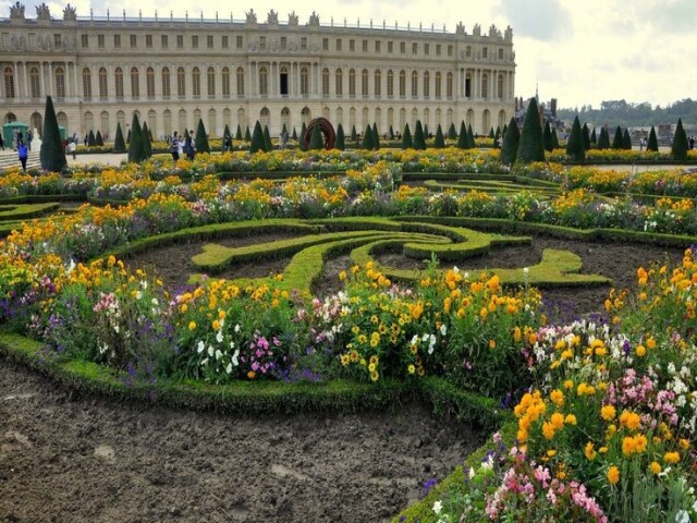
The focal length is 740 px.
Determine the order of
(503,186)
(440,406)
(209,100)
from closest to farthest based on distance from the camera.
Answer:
(440,406)
(503,186)
(209,100)

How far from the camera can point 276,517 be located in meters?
3.91

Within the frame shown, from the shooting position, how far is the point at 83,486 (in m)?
4.23

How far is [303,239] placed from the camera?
10375 millimetres

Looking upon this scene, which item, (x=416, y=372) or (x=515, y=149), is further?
(x=515, y=149)

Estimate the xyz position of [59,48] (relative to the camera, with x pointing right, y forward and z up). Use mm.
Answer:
(-23813, 61312, 17534)

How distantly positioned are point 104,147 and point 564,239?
35703mm

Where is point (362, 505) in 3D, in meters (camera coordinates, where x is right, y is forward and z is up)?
(0.07, 4.02, -1.31)

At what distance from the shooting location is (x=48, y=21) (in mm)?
61188

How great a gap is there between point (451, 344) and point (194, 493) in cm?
195

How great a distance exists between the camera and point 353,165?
21.5m

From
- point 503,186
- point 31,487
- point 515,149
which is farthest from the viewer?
point 515,149

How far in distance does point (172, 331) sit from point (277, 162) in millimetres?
16847

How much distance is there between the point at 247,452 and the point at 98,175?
50.7ft

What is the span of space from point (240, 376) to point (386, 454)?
52.5 inches

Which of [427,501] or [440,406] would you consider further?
[440,406]

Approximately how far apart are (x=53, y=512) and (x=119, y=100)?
6417 centimetres

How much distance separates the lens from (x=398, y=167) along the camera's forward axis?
19.3 metres

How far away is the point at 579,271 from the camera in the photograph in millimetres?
8664

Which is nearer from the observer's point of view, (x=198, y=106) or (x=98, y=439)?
(x=98, y=439)

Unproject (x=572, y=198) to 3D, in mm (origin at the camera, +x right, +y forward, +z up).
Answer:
(3537, 11766, 990)

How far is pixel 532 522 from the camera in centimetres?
288

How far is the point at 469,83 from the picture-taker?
241ft
